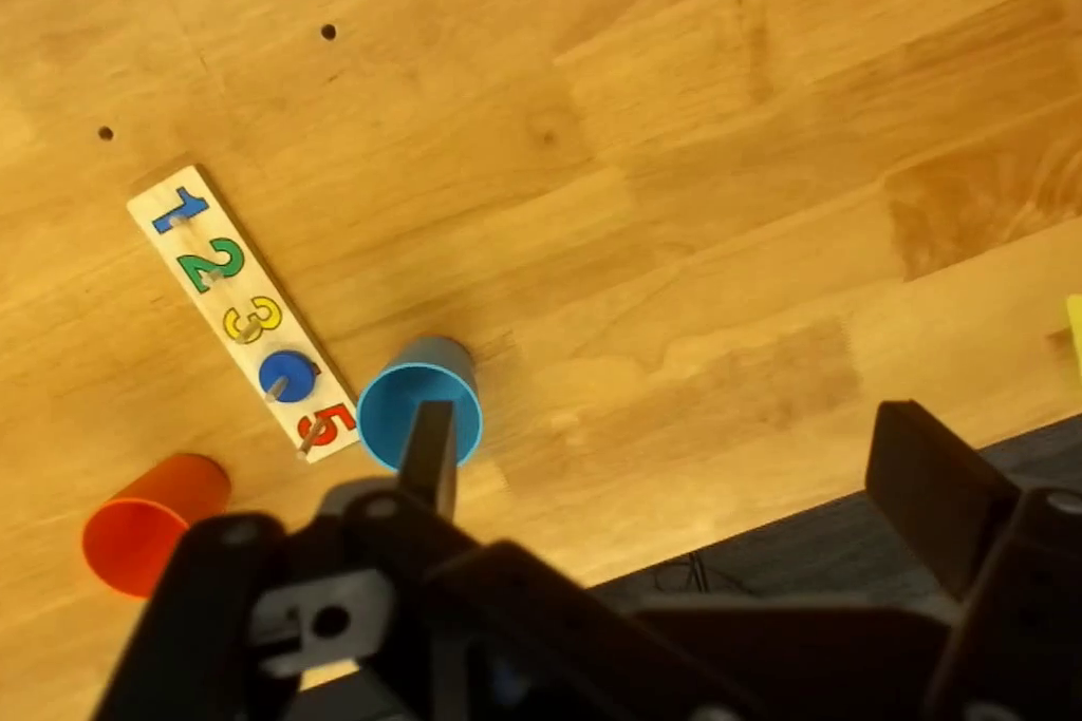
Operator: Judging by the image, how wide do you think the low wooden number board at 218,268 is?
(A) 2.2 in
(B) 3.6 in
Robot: (A) 2.2 in
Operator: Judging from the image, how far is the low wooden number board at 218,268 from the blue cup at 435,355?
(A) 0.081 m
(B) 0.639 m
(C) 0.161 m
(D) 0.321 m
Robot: (C) 0.161 m
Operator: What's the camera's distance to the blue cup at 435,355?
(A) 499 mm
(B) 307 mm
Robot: (A) 499 mm
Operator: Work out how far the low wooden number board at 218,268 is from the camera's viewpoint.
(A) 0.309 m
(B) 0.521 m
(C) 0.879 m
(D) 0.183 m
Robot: (B) 0.521 m
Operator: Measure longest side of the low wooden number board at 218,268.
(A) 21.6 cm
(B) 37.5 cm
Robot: (A) 21.6 cm
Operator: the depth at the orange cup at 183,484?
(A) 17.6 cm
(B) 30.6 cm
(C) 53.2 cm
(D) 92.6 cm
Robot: (C) 53.2 cm
